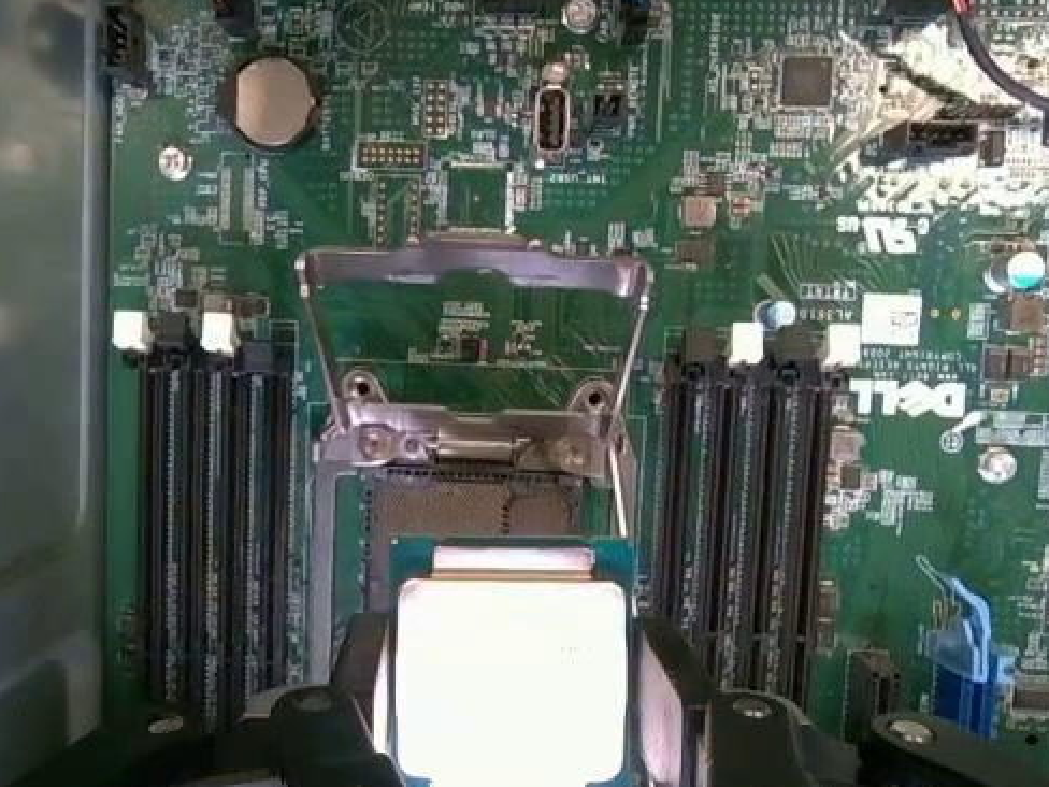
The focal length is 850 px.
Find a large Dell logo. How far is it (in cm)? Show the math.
Position in the image: (916, 398)
Edge pixels: (856, 396), (965, 401)
Size in pixels = √((965 − 856)² + (401 − 396)²) = 109 px
Actual size ≈ 2.5 cm
Depth = focal length × actual size / size in pixels = 850 × 2.5 / 109 = 19.5 cm
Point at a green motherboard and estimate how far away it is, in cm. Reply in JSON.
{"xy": [843, 218], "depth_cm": 19.1}
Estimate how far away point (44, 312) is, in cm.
18.3
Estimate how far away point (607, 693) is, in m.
0.139
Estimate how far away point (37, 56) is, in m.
0.174
